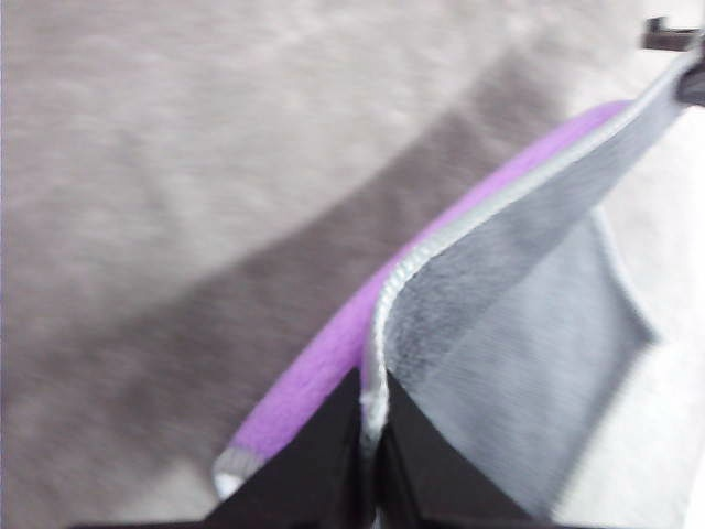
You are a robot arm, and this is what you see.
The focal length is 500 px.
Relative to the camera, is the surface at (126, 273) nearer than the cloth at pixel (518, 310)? yep
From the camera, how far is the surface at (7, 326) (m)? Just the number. 0.101
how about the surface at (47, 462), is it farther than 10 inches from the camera nope
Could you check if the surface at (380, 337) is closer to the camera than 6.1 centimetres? nope
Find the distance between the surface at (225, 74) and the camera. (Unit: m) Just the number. 0.138
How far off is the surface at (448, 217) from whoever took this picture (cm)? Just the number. 19.1
